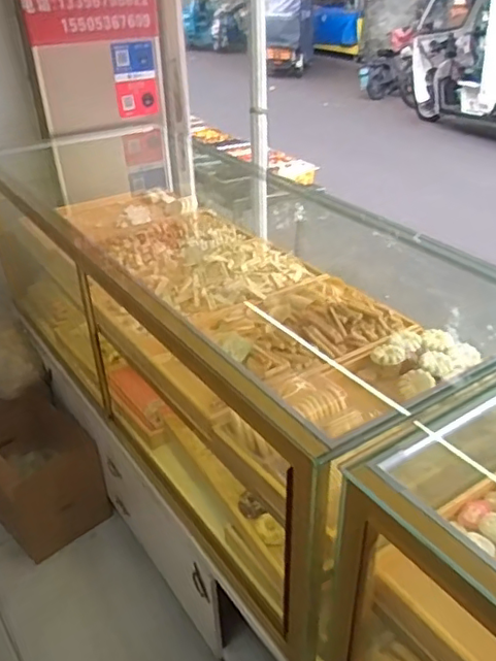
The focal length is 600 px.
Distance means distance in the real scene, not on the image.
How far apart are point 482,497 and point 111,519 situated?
107.8cm

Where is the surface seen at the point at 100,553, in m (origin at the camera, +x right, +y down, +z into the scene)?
(-0.392, 0.596, 1.588)

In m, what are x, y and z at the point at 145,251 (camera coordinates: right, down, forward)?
(-0.272, -0.211, 1.641)

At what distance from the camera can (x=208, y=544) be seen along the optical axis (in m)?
1.174

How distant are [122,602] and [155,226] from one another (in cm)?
101.2

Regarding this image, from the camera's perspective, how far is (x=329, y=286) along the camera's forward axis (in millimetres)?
1411

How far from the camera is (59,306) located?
1782 mm

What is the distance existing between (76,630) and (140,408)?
1.827ft

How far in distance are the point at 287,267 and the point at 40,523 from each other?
937 mm

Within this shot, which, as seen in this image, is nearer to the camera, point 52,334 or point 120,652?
point 120,652

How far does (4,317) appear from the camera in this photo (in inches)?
73.85

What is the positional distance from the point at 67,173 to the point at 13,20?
16.64 inches

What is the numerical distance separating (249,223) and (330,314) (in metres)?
1.261

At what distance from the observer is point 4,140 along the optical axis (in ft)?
5.876

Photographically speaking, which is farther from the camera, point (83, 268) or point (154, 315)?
point (83, 268)

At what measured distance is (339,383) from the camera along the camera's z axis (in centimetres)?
108.7

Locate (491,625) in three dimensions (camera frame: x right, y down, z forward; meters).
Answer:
(0.239, 0.290, 0.562)

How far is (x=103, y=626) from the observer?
1.434m

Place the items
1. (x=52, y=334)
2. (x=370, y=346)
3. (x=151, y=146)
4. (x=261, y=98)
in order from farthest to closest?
1. (x=261, y=98)
2. (x=151, y=146)
3. (x=52, y=334)
4. (x=370, y=346)

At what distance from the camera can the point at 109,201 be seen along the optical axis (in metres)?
1.968

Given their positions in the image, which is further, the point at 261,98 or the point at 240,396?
the point at 261,98

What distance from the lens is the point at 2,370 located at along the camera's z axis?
5.686 feet

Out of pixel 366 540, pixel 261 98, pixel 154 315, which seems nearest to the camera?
pixel 366 540
